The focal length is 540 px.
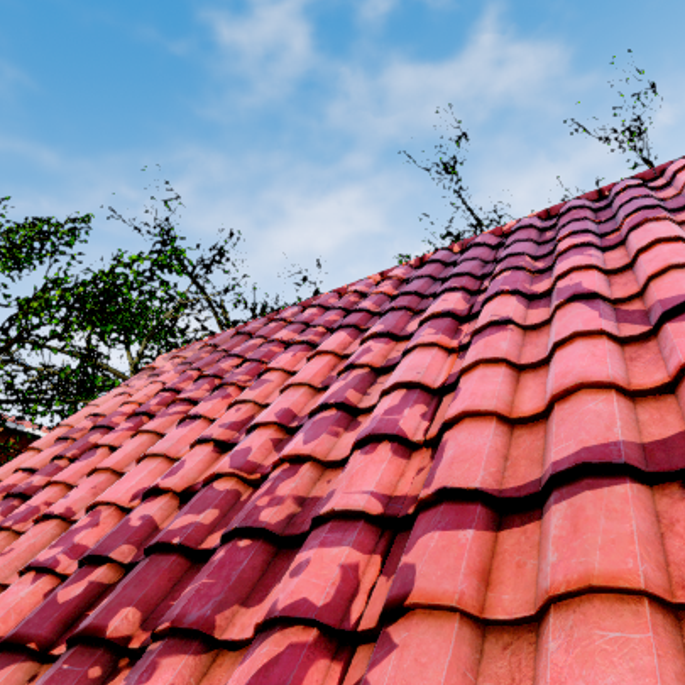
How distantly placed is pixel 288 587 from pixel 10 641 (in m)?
1.45

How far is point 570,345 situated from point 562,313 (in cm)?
43

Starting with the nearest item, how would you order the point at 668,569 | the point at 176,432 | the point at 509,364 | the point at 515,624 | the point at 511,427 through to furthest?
1. the point at 668,569
2. the point at 515,624
3. the point at 511,427
4. the point at 509,364
5. the point at 176,432

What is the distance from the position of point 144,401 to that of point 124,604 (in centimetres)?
378

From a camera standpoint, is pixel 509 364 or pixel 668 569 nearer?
pixel 668 569

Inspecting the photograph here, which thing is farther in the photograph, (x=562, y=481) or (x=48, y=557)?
(x=48, y=557)

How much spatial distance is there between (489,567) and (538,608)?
0.85 ft

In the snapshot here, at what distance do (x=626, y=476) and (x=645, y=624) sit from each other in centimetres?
54

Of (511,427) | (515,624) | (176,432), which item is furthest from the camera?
(176,432)

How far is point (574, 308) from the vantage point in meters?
2.78

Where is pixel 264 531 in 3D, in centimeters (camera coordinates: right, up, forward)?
(-32, -83, 238)

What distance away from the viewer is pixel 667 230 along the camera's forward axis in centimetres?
314

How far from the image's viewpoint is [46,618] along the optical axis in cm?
258

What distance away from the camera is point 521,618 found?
1410 millimetres

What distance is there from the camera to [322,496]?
2.54 meters

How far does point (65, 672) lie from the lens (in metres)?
2.13

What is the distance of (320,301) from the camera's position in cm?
635

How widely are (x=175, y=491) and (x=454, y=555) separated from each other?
6.92 feet

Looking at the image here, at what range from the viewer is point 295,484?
262cm

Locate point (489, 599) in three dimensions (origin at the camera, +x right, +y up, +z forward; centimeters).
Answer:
(43, -75, 151)

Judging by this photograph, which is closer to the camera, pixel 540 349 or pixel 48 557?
pixel 540 349

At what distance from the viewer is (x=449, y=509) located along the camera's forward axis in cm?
185

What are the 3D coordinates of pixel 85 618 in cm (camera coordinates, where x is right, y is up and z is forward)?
(-115, -126, 259)
